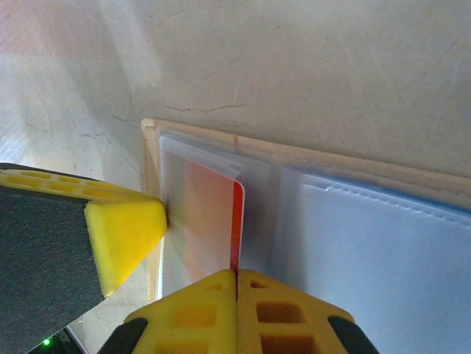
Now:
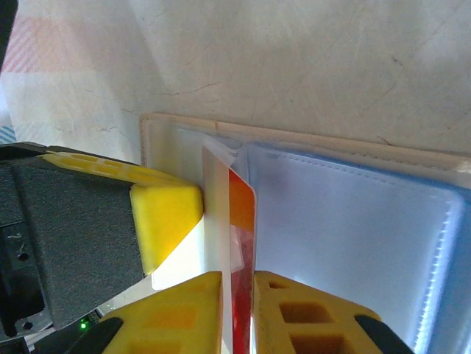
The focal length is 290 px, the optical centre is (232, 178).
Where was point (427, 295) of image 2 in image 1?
out of view
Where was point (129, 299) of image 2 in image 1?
[103, 320]
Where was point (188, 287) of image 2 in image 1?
on the gripper
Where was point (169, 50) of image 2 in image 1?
[182, 58]
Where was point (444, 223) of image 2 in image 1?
out of view
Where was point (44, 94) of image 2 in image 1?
[14, 83]
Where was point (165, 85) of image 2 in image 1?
[172, 97]
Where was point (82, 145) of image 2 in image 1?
[59, 148]
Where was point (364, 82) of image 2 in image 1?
[450, 135]
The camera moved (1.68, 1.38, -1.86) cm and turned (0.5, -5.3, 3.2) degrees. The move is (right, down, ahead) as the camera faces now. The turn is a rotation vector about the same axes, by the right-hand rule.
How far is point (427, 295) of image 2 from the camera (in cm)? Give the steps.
In image 1: out of view, so can't triangulate
Depth by eye: about 7.0 cm
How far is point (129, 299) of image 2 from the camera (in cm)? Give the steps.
In image 1: (103, 320)
Lens distortion: small
Corrected for the turn = (103, 320) rotated by (-0.5, 5.3, -3.2) degrees = (141, 324)
Parallax in y = 324 - 299 = 25 px
Pixels from centre = 324 - 178 = 146 px
Depth = (focal length * move down - pixels from centre * move ahead) / parallax = (290 * 1.38 - 146 * (-1.86)) / 25 = (400.2 - (-271.56)) / 25 = 671.76 / 25 = 26.9 cm
